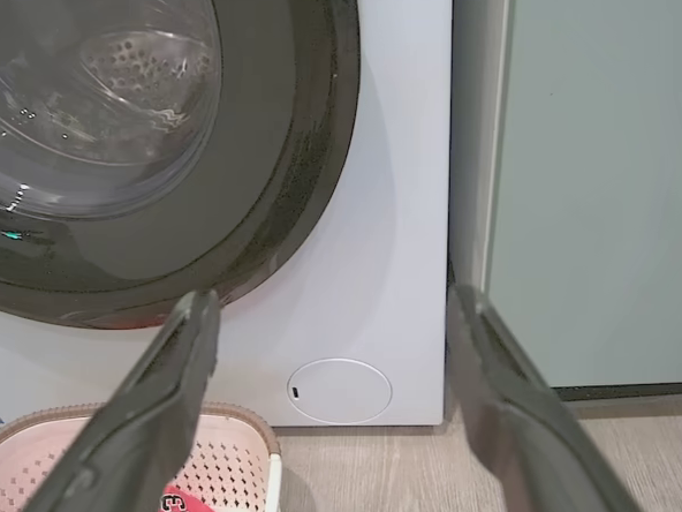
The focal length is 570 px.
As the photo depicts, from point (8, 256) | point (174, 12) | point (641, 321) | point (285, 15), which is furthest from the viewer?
point (641, 321)

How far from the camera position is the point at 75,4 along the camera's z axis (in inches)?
15.54

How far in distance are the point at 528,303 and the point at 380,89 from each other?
0.849 ft

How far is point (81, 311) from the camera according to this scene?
1.638 feet

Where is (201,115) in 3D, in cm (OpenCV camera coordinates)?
(-11.0, -10.9, 43.4)

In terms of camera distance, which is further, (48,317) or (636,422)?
(636,422)

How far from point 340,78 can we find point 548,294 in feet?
0.985

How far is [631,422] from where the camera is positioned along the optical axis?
2.204 ft

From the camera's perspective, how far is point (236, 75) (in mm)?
378

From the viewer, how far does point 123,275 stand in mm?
479

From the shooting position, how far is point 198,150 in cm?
43.1

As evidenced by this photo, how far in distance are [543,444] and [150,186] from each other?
445 millimetres

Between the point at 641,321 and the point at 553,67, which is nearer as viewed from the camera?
the point at 553,67

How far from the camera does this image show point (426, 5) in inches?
14.29

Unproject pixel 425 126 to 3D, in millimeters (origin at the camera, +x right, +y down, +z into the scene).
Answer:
(64, -96, 419)

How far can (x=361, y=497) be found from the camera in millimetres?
622

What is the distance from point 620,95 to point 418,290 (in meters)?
0.231

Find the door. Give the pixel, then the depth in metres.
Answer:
(30, 52), 0.420 metres
